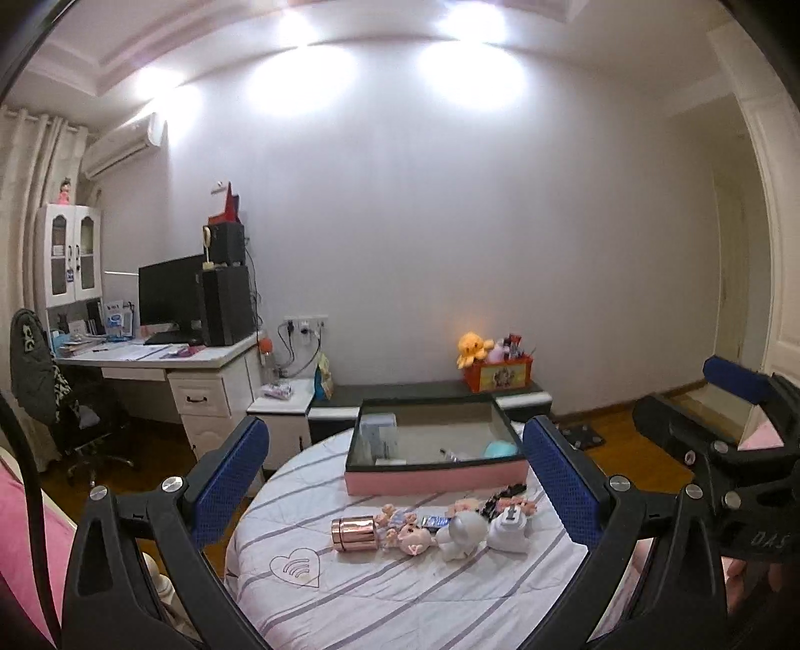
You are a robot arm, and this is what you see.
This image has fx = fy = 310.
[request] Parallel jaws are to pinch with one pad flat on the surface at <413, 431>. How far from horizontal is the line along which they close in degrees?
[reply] 86
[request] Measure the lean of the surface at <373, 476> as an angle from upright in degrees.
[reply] 6
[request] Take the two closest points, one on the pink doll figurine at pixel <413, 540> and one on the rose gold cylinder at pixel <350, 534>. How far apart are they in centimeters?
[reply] 2.5
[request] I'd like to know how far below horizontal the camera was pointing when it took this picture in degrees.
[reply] 12
